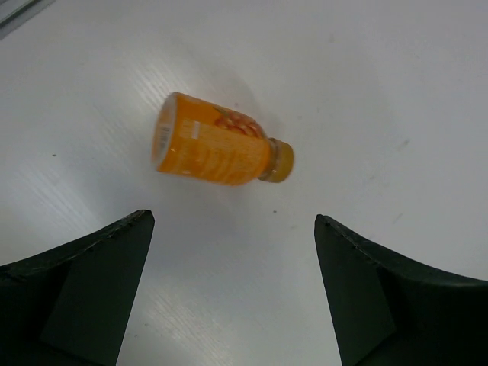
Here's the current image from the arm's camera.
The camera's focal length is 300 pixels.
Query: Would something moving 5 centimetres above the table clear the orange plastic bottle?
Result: no
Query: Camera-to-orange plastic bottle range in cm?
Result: roughly 21.0 centimetres
